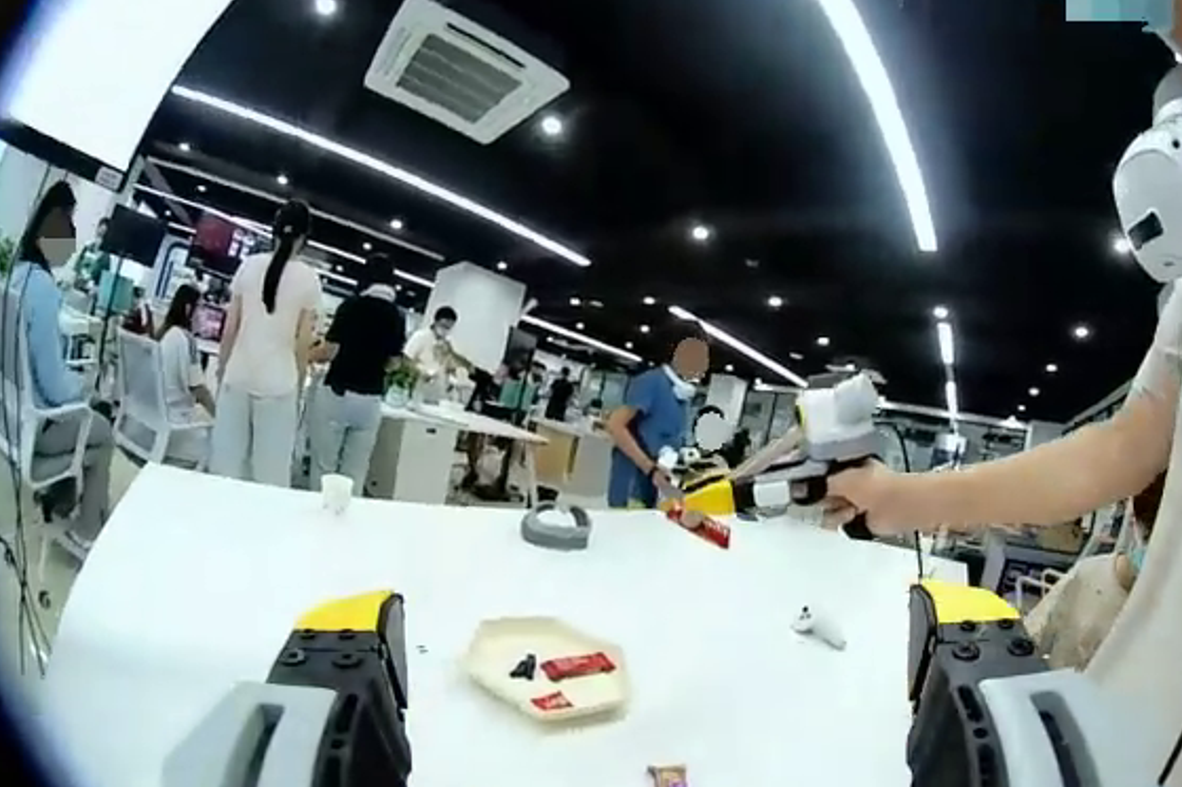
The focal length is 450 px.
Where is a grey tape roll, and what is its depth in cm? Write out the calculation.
Pixel: (556, 526)
Edges: (522, 523), (590, 529)
Size in the image = √((590 − 522)² + (529 − 523)²) = 68 px
True size ≈ 16.1 cm
Depth = focal length × true size ÷ size in the image = 450 × 16.1 ÷ 68 = 106.5 cm
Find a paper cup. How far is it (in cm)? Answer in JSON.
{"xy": [336, 490], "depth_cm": 69.3}
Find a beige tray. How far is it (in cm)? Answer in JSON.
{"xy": [503, 648], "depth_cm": 47.7}
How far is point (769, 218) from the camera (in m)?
3.293
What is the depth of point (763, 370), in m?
5.979
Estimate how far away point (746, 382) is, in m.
5.897
